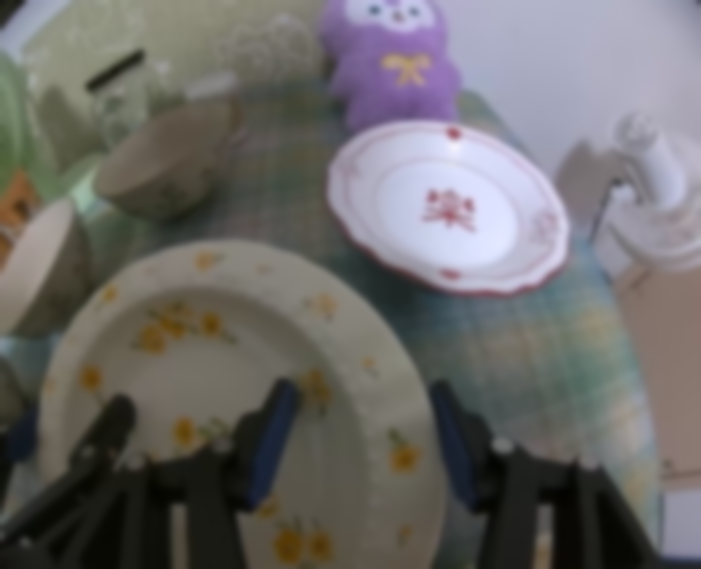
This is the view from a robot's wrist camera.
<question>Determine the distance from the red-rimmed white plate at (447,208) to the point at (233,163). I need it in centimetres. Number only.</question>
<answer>20.0</answer>
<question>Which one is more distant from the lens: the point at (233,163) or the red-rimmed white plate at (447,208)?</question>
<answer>point at (233,163)</answer>
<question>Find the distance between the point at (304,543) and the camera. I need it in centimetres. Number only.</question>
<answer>8.9</answer>
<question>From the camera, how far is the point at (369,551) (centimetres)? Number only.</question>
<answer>7.3</answer>
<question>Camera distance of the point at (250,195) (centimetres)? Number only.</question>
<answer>23.5</answer>
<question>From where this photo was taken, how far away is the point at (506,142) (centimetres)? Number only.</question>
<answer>27.9</answer>
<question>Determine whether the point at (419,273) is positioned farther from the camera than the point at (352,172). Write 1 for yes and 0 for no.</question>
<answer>0</answer>
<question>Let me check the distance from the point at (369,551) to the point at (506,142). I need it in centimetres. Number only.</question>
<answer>36.4</answer>
